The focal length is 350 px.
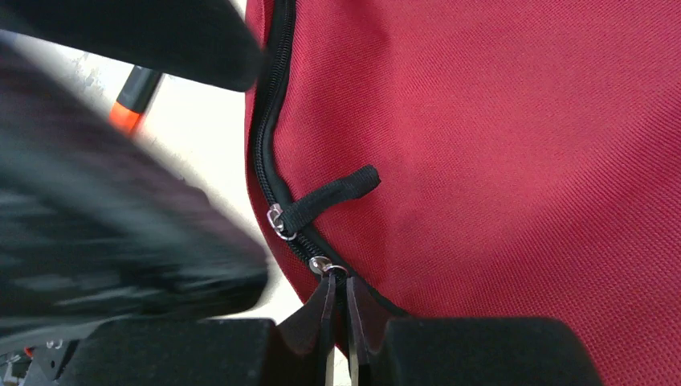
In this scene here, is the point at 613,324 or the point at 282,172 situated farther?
the point at 282,172

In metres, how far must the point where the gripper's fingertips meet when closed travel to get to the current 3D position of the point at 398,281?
0.034

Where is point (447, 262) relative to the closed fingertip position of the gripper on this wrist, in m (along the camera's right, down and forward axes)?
(0.048, -0.006, 0.012)

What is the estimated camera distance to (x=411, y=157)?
175mm

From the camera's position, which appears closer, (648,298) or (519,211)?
(648,298)

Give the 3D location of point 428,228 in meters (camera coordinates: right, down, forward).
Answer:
(0.039, 0.015, 0.165)

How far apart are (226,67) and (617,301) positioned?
149 mm

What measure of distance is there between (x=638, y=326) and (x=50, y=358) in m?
0.435

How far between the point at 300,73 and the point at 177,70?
0.089 meters

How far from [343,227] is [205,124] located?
0.553 feet

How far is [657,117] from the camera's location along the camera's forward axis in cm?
12.8

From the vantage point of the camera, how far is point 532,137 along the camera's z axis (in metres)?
0.149

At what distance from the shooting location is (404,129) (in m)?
0.178

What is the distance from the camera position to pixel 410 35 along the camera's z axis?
18.0 cm

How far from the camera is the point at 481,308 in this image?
145 millimetres

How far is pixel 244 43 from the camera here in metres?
0.093

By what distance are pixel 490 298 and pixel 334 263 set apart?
0.068 m

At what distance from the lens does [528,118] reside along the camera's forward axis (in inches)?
5.92

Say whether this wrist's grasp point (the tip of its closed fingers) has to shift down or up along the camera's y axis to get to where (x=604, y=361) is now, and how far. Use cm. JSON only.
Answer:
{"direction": "down", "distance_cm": 2.0}

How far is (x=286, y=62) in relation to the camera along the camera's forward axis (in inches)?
6.95

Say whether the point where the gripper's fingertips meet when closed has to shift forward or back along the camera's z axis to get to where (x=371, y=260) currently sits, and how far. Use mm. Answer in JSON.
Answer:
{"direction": "forward", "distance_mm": 23}

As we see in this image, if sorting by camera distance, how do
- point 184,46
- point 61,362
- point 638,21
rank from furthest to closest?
point 61,362 > point 638,21 > point 184,46

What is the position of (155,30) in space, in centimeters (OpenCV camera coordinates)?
(-4.7, -4.1, 8.5)

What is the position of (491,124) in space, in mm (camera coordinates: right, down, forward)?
(65, -33, 157)

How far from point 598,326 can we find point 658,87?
0.092 m

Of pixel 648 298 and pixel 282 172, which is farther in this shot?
pixel 282 172

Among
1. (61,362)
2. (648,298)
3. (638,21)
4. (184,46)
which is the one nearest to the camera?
(184,46)
